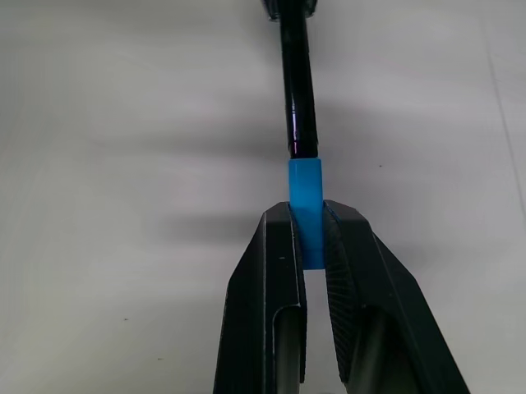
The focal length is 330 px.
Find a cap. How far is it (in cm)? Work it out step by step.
Pixel: (306, 205)
Opposite edges: (305, 158), (307, 268)
Apparent size = √((307 - 305)² + (268 - 158)²) = 110 px
Physical size ≈ 3.1 cm
Depth = focal length · physical size / apparent size = 330 · 3.1 / 110 = 9.3 cm
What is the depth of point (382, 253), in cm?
7.0
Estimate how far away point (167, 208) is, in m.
0.154
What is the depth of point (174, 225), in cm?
15.2
